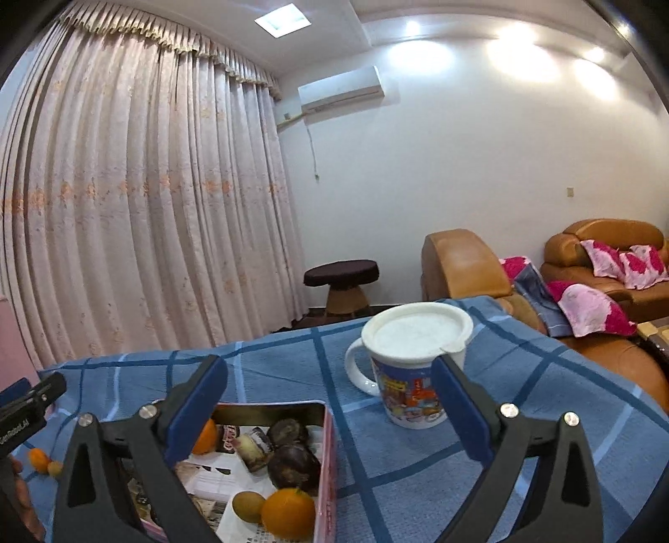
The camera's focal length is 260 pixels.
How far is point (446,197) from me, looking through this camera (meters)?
Around 2.03 m.
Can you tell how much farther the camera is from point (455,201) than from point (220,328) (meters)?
Point (455,201) is 0.49 m farther back.
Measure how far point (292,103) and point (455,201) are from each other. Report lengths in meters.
I'd say 1.94 m.
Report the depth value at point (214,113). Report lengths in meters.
Somewhere near 1.46 m.
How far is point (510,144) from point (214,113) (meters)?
Estimated: 2.52 m.
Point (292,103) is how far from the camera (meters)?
About 2.21 m.
